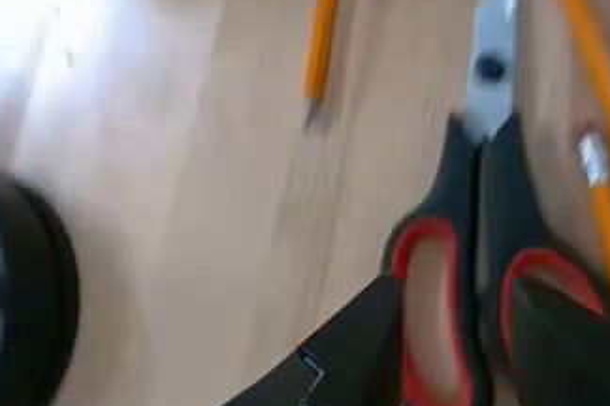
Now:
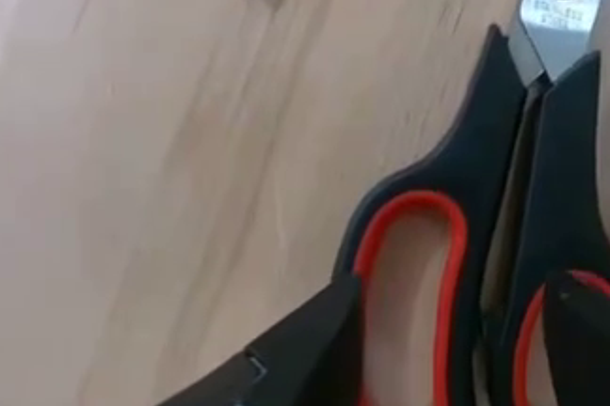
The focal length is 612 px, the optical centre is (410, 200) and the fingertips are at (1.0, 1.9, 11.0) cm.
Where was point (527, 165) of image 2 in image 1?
[487, 194]
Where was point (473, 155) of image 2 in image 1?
[451, 194]
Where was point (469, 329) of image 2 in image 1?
[469, 305]
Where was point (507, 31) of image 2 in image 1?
[459, 115]
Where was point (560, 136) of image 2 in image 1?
[501, 167]
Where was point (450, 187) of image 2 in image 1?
[439, 214]
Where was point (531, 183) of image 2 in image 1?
[489, 200]
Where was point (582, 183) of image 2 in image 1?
[523, 197]
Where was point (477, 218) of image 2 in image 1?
[461, 231]
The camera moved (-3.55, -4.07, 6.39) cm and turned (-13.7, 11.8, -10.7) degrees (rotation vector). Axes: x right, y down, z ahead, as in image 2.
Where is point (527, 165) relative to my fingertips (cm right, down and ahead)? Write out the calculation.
Match in image 1: (487, 194)
Lens distortion: small
Without the rotation = (487, 194) rotated by (13.7, -11.8, 10.7) degrees = (375, 48)
Parallax in x = 375 - 527 = -152 px
Pixels from centre = 375 - 410 = -35 px
Depth = (focal length * move right - pixels from centre * move ahead) / parallax = (612 * (-3.55) - (-35) * 6.39) / (-152) = (-2172.6 - (-223.65)) / (-152) = -1948.95 / (-152) = 12.8 cm
Right of the camera = (x - centre x) * depth / focal length = (527 - 410) * 12.8 / 612 = 2.4 cm
Down from the camera = (y - centre y) * depth / focal length = (165 - 200) * 12.8 / 612 = -0.7 cm
From the fingertips = (right, down, depth) - fingertips = (2.4, -0.7, 12.8) - (1.0, 1.9, 11.0) = (1.4, -2.6, 1.8) cm
Between the fingers? no
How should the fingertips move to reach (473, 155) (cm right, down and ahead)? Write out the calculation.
Match in image 1: (451, 194)
Lens distortion: small
Without the rotation = (451, 194) rotated by (13.7, -11.8, 10.7) degrees = (338, 40)
Parallax in x = 338 - 473 = -135 px
Pixels from centre = 338 - 410 = -72 px
Depth = (focal length * move right - pixels from centre * move ahead) / parallax = (612 * (-3.55) - (-72) * 6.39) / (-135) = (-2172.6 - (-460.08)) / (-135) = -1712.52 / (-135) = 12.7 cm
Right of the camera = (x - centre x) * depth / focal length = (473 - 410) * 12.7 / 612 = 1.3 cm
Down from the camera = (y - centre y) * depth / focal length = (155 - 200) * 12.7 / 612 = -0.9 cm
From the fingertips = (right, down, depth) - fingertips = (1.3, -0.9, 12.7) - (1.0, 1.9, 11.0) = (0.3, -2.8, 1.7) cm
Between the fingers? no
